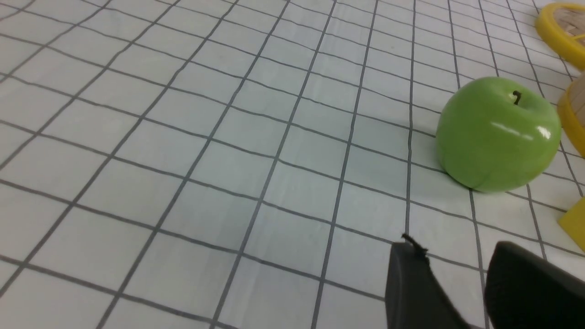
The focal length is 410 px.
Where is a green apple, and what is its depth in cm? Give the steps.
Position in the image: (498, 129)
Endpoints: (469, 187), (523, 86)
Size in the image = √((523 - 469)² + (187 - 86)²) = 115 px
Physical size ≈ 7.7 cm
Distance from the camera = focal length × physical size / size in the image = 410 × 7.7 / 115 = 27.5 cm
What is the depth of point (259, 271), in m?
0.227
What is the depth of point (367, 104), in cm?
35.5
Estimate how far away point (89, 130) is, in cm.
26.9
